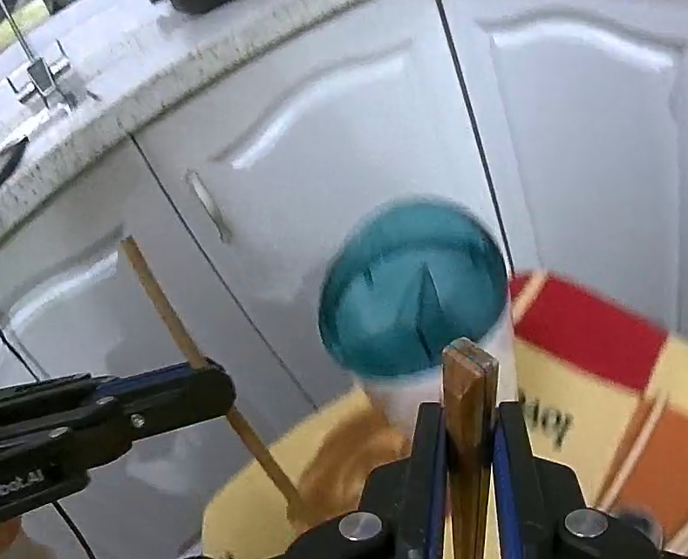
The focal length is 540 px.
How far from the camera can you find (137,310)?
0.65 meters

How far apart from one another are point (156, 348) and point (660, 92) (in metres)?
0.69

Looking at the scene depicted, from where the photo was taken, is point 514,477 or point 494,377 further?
point 494,377

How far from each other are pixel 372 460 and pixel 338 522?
0.33 meters

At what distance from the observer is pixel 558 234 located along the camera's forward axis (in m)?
0.84

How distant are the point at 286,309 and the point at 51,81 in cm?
60.7

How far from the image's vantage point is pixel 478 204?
918 mm

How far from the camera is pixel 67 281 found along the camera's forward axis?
0.58 m

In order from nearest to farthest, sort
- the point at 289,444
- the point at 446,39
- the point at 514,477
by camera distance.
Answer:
1. the point at 514,477
2. the point at 289,444
3. the point at 446,39

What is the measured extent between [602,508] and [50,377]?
62.2cm

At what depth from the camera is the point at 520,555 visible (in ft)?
0.22

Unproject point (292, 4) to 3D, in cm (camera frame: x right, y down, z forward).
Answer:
(-7.4, -32.1, 57.6)

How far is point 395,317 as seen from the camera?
1.224ft

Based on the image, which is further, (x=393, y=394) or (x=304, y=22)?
(x=304, y=22)

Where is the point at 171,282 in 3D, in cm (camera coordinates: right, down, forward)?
(-22.1, 0.4, 65.9)

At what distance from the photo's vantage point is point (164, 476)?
0.75 m

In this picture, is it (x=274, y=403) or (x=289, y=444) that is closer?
(x=289, y=444)

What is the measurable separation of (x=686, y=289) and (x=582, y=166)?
0.787 ft

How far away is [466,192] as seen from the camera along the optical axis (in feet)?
2.92

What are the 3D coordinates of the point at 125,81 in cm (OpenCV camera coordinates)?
(-28.7, -24.4, 61.0)

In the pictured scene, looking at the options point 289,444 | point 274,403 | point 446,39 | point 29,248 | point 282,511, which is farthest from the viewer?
point 274,403

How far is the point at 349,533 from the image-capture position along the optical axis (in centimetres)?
7.5

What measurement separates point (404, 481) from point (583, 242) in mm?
810
